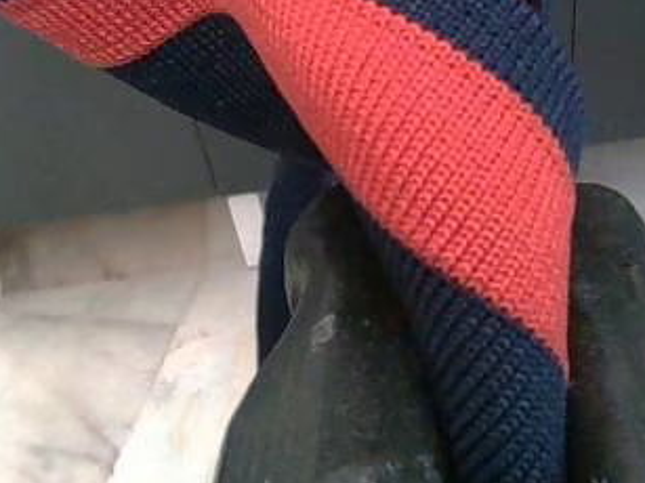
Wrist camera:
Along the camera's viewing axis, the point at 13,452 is 97.9 cm out.
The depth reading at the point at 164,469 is 93.5 cm.
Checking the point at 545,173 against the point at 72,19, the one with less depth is the point at 545,173.
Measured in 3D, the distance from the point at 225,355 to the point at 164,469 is 15.0 cm.
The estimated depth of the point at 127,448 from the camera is 95.9 cm.
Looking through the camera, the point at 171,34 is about 8.0 cm away.
